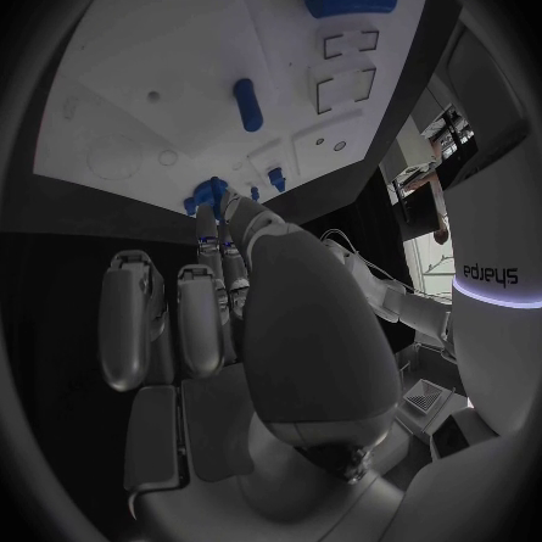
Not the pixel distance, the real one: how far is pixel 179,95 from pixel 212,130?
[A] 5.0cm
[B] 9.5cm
[A]
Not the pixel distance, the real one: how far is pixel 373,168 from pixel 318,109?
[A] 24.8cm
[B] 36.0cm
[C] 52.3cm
[B]
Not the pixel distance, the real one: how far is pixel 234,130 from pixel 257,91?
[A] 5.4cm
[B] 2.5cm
[A]
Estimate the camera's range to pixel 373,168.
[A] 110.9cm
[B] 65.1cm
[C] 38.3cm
[C]
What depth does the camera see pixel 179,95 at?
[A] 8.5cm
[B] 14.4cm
[A]
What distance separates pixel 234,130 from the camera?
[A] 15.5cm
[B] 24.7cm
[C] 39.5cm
[A]
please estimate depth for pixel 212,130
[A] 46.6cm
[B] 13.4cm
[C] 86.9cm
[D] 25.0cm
[B]
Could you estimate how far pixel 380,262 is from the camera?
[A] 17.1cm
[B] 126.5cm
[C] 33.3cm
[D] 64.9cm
[B]
